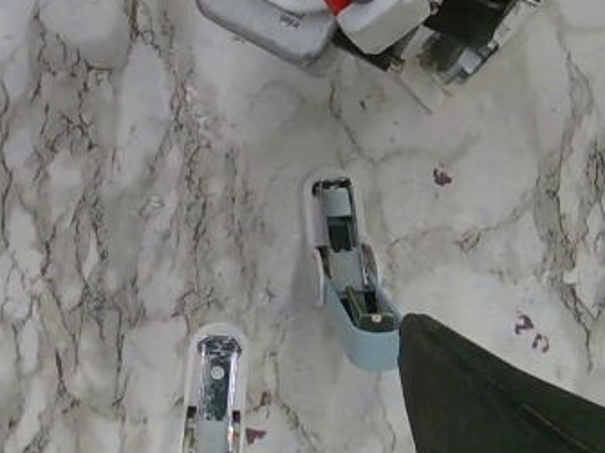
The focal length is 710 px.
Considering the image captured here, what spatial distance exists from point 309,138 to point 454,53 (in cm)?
7.7

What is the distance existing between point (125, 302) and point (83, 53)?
5.06 inches

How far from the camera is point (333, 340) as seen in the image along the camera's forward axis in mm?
331

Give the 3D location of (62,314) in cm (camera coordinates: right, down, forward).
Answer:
(-11.1, 4.1, 31.6)

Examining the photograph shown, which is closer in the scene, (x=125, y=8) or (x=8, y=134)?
(x=8, y=134)

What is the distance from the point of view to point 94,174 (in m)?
0.33

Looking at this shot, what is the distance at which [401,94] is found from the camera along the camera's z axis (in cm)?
36.5

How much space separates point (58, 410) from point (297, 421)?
107 mm

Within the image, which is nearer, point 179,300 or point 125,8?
point 179,300

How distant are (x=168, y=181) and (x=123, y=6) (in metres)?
0.10

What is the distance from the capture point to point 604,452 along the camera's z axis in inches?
3.21

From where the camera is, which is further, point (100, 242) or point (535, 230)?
point (535, 230)

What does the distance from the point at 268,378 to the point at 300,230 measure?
71 millimetres

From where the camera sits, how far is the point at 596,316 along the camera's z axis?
13.80 inches

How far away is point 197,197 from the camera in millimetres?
338

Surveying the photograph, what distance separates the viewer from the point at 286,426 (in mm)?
318

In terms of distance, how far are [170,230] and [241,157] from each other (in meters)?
0.05

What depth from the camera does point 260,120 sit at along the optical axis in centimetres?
35.2

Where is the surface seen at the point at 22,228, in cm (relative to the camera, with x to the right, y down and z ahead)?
(-13.3, 0.1, 32.3)

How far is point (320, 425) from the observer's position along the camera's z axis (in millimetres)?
320

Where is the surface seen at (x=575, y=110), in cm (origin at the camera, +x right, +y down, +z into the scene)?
(13.6, -5.8, 37.6)
